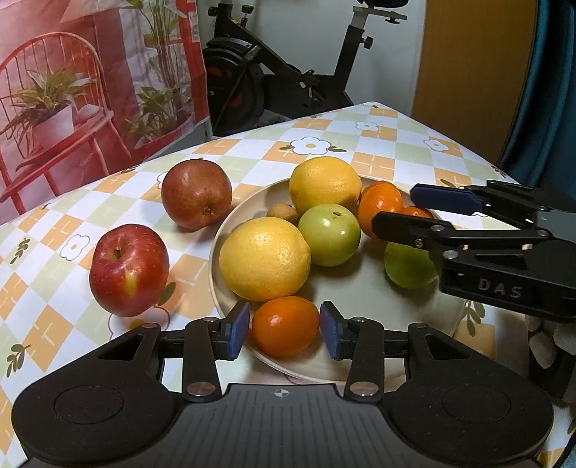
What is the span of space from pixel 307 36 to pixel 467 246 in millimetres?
1378

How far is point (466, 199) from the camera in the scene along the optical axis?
0.546 ft

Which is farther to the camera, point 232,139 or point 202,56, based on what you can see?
point 202,56

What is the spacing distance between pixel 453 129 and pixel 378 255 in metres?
0.683

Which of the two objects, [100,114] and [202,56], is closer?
[100,114]

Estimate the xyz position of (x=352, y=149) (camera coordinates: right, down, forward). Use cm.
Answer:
(8.7, -11.4, 35.5)

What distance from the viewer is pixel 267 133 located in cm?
40.0

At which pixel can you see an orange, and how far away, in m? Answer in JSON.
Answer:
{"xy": [284, 326], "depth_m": 0.137}

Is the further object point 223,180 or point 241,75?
point 241,75

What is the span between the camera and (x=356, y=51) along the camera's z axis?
33.89 inches

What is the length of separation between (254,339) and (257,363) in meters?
0.033

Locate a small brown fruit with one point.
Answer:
(283, 213)

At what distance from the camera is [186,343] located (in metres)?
0.082

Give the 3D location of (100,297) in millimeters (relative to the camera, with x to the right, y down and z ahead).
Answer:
(-128, 42, 153)

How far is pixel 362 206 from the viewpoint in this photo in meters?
0.202

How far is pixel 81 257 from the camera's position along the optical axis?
23.1 centimetres

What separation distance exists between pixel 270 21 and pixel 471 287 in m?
1.496

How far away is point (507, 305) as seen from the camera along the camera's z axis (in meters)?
0.087

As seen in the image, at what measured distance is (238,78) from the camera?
1.074 m

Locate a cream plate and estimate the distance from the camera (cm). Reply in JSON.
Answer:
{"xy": [365, 288], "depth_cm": 19.9}
